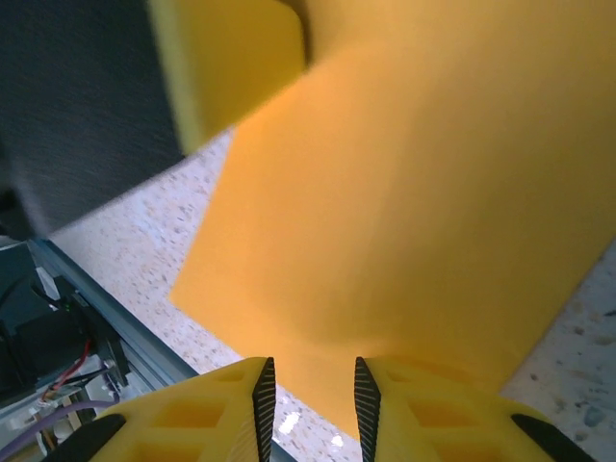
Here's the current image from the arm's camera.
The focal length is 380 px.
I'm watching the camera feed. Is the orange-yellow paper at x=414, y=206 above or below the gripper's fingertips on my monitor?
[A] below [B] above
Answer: [B] above
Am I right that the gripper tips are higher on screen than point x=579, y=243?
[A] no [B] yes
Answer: [A] no
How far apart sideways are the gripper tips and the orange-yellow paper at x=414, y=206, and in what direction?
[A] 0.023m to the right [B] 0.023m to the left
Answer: [A] 0.023m to the right
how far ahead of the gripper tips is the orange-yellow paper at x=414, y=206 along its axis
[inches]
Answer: 0.5in
